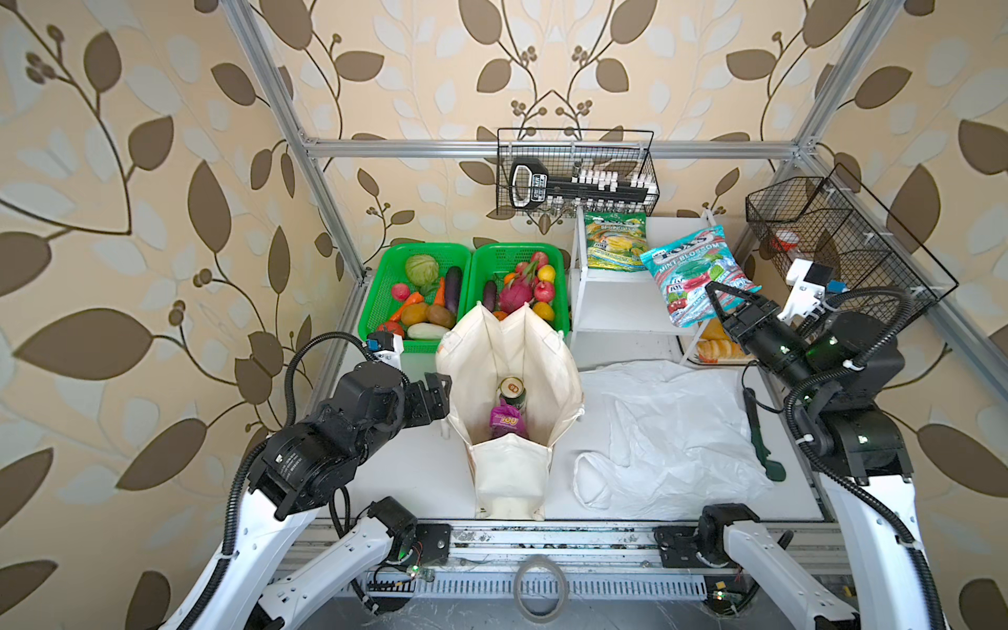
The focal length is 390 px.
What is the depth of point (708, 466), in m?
0.819
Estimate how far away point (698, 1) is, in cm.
72.7
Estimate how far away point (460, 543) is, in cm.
76.5
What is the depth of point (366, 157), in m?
0.970
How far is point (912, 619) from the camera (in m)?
0.359
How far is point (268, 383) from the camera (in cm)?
84.6
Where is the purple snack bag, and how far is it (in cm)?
(504, 419), 78.3 cm
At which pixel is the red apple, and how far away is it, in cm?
(544, 291), 108.4 cm
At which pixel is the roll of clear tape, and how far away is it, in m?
(546, 562), 0.753 m
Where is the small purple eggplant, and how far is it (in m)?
(490, 289), 1.143 m
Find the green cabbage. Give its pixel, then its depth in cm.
(422, 269), 113.0 cm
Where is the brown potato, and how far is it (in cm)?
(438, 315), 103.5 cm
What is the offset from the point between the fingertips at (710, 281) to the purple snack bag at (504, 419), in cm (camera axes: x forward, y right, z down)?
20.3, -31.8, 26.3
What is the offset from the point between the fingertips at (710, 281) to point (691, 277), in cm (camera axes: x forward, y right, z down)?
1.6, -2.1, -0.7
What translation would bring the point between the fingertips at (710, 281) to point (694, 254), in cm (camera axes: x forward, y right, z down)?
3.4, -0.8, -4.6
